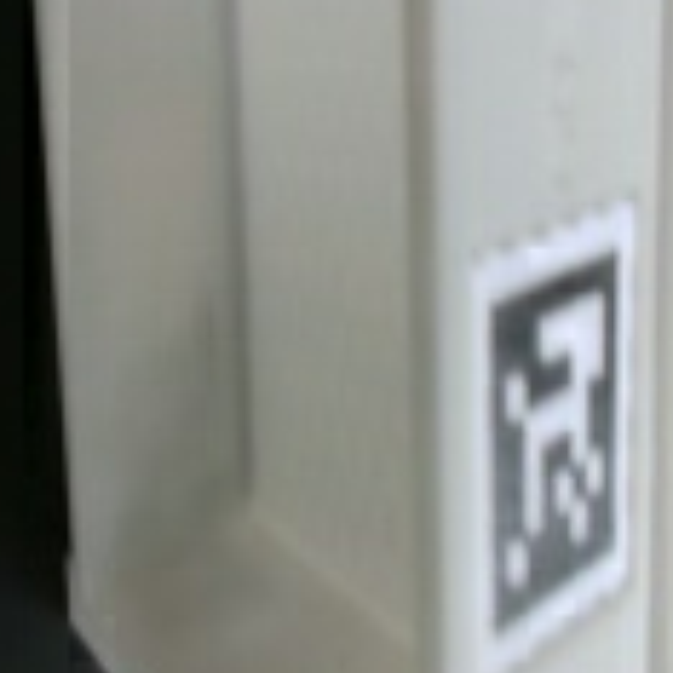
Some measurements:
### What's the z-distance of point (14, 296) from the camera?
0.166 m

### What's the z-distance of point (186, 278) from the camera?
0.185 m

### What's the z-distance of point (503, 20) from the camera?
0.089 m

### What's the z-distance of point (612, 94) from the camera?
0.099 m

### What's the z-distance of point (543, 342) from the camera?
0.096 m

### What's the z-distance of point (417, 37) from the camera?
0.085 m

